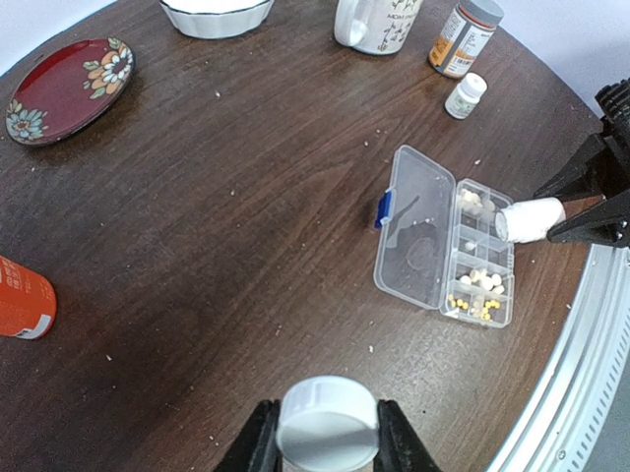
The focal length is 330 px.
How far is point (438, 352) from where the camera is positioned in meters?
0.24

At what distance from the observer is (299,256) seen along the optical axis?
9.86 inches

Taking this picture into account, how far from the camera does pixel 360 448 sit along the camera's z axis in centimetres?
7.8

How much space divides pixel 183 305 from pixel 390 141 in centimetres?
23.4

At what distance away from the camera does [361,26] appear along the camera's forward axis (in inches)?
12.02

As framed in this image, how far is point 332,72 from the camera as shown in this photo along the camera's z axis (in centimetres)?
32.4

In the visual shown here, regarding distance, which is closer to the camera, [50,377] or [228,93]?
[50,377]

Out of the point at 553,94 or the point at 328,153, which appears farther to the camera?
the point at 553,94

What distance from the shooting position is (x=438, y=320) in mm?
253

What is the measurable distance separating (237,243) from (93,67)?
27.5 centimetres

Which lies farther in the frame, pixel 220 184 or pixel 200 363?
pixel 220 184

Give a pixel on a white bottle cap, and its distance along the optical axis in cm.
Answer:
[327,424], 7.6 cm

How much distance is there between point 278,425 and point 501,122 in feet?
1.35

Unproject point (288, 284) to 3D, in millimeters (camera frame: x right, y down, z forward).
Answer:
(-26, 29, 242)

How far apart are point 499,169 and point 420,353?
0.22 metres

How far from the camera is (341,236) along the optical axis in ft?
0.86

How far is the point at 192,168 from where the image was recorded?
258 mm

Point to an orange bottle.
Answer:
(22, 300)

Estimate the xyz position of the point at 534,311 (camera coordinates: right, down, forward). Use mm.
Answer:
(203, 63, 272)

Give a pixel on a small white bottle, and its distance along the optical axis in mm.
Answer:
(465, 95), 304 mm
